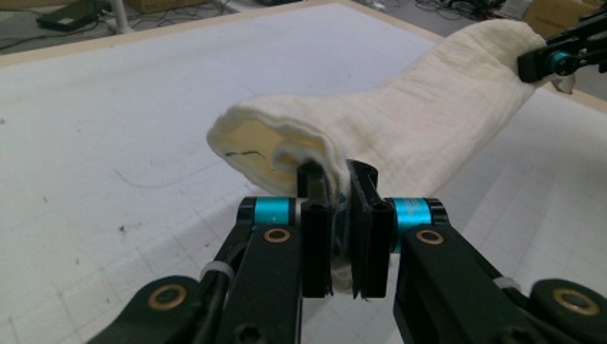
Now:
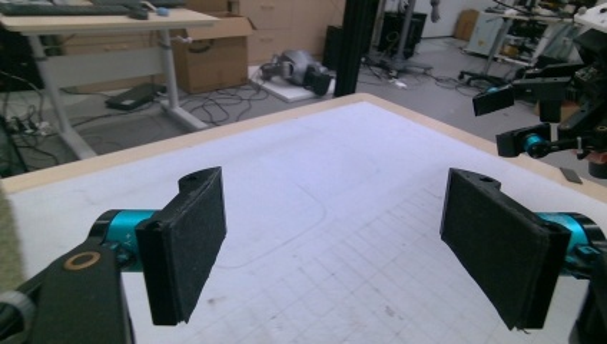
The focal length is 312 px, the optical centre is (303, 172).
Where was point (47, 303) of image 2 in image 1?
on the gripper
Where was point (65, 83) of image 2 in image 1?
out of view
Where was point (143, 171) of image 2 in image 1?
[42, 74]
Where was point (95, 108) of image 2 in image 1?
[25, 28]
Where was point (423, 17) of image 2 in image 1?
out of view
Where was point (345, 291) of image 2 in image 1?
hidden
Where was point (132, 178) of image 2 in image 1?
[24, 82]
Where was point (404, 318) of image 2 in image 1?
hidden
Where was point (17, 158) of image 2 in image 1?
out of view
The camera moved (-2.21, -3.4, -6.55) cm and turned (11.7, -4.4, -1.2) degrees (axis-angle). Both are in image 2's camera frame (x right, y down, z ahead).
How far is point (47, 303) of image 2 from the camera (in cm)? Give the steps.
Match in image 1: it moves with the camera, so can't triangulate
Estimated depth ≈ 5.1 cm
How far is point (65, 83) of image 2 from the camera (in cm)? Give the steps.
Match in image 1: out of view, so can't triangulate
Estimated depth ≈ 153.1 cm
